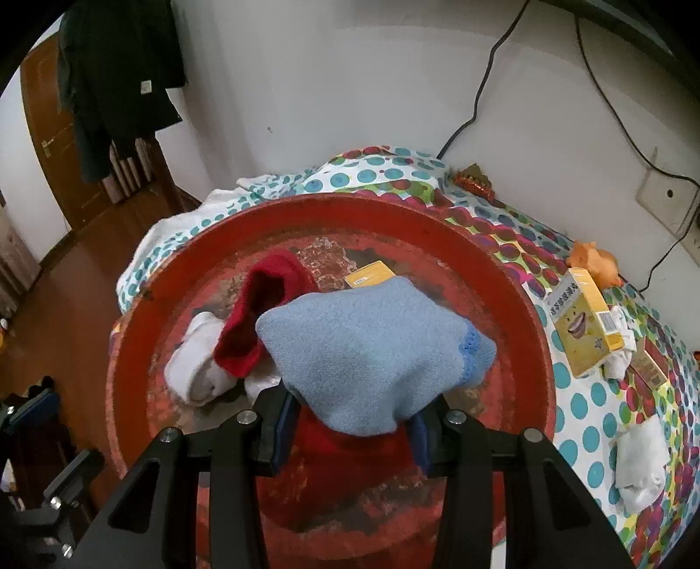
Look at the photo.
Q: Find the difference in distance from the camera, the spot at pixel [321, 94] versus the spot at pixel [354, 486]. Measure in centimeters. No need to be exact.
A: 22
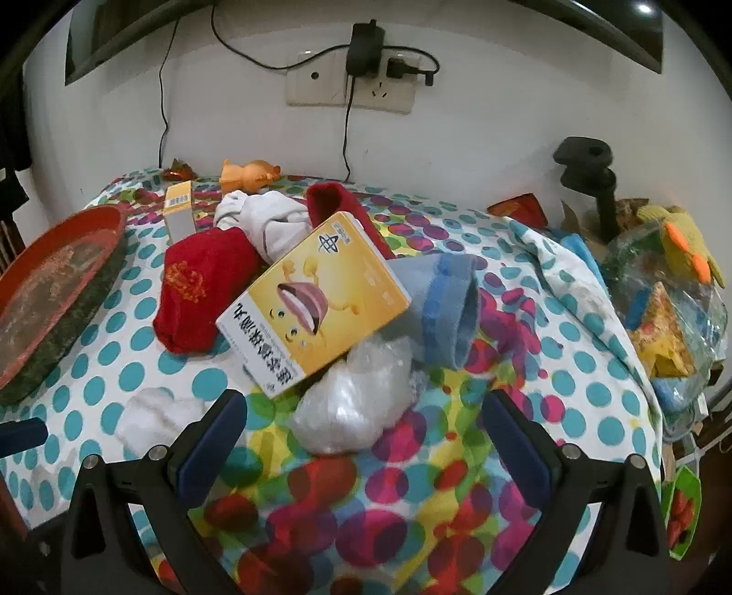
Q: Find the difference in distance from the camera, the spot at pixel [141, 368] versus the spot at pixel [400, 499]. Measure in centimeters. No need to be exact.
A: 3
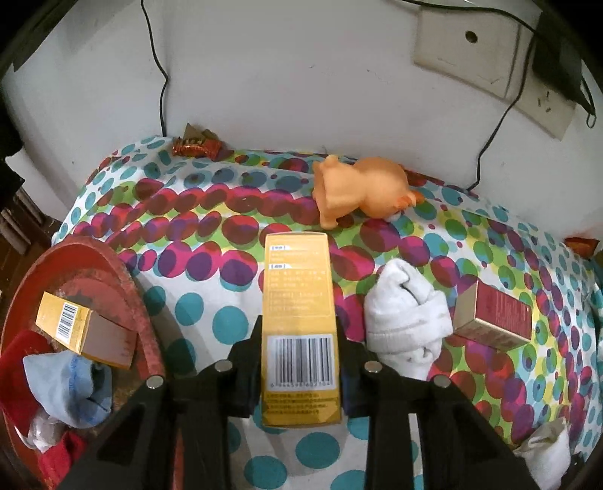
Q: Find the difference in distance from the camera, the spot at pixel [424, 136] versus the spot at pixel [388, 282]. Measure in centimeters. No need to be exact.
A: 5
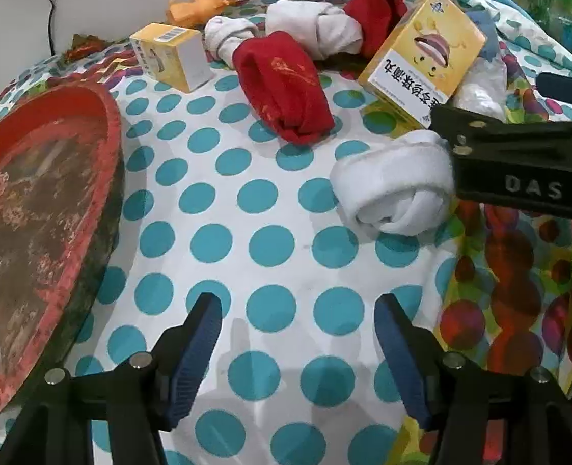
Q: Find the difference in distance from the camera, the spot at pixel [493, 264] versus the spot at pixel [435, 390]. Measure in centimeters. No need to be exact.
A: 7
